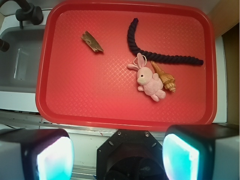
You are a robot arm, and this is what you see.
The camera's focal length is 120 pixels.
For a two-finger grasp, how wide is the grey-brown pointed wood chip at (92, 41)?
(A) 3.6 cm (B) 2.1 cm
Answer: B
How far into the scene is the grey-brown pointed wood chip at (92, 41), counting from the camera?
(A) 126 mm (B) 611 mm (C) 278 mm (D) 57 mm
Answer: C
